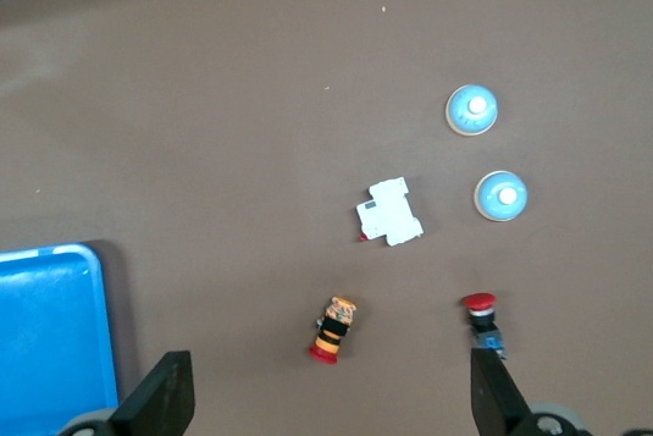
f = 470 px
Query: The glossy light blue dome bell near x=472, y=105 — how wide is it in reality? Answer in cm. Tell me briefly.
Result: Around 6.3 centimetres, I'd say.
